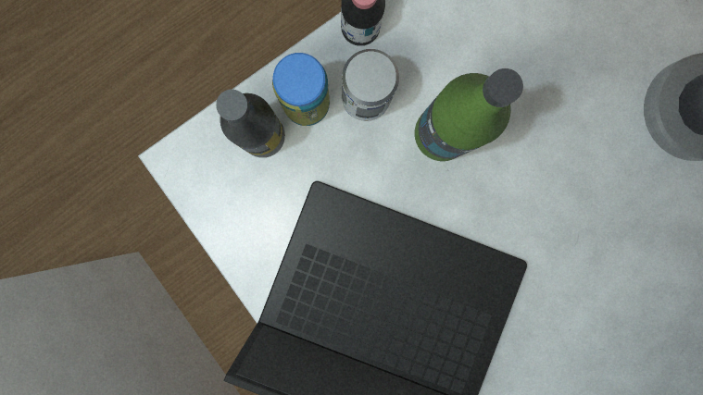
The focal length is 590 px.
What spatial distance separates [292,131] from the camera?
31.38 inches

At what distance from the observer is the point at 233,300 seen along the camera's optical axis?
161.0 cm

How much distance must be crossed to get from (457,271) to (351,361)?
0.596ft

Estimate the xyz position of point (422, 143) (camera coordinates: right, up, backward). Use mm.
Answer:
(91, 68, -756)

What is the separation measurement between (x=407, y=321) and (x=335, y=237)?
14.6cm

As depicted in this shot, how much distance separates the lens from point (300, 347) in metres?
0.742

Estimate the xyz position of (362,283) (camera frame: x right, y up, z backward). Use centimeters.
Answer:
(1.5, -11.4, -78.1)

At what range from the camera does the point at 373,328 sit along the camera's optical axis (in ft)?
2.560

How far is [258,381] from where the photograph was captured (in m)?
0.603

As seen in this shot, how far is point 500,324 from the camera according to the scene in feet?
2.575

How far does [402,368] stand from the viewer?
0.780m

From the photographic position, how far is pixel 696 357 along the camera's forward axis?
0.801 meters

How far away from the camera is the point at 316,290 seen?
0.781 metres

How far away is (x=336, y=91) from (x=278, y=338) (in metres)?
0.334

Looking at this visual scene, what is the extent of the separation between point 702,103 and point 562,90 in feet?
0.538

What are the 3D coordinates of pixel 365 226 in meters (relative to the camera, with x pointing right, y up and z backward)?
(0.018, -0.038, -0.784)
